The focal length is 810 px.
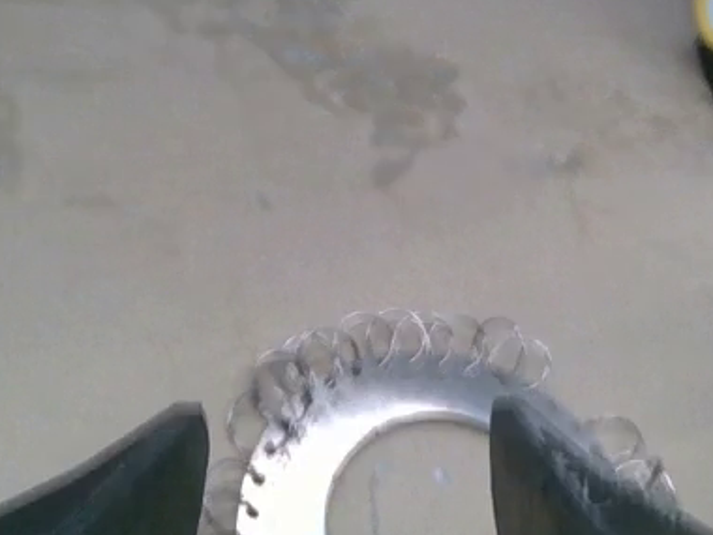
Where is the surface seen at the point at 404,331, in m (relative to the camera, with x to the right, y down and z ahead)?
(0.020, 0.026, 0.333)

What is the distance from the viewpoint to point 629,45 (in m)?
0.548

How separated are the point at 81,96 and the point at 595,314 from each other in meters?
0.260

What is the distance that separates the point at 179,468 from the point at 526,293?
26.4cm

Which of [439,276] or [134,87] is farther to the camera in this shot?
[134,87]

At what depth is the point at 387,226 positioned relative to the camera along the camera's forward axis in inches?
14.64

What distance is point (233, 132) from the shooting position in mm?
394

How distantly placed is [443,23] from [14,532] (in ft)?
1.539

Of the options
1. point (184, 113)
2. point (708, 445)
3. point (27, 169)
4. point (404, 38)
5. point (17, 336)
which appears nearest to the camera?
point (17, 336)

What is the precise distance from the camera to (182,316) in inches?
12.35

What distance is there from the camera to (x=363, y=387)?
30.8cm

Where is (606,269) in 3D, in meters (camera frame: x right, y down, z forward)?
(0.122, 0.001, 0.386)

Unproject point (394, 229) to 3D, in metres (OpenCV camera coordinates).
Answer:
(0.018, -0.017, 0.372)

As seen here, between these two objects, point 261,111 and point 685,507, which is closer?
point 685,507

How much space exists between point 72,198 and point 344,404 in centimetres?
14.5

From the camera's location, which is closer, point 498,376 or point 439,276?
point 498,376

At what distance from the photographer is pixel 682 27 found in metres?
0.583

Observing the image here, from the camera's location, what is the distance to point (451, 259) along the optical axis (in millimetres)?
367

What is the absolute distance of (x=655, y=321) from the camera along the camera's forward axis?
0.369 m

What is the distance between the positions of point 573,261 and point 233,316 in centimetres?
16.7

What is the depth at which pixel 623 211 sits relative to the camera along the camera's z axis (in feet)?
1.381

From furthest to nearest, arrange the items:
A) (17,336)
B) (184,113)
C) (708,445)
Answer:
(184,113), (708,445), (17,336)

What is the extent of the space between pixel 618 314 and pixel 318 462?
16.5 cm
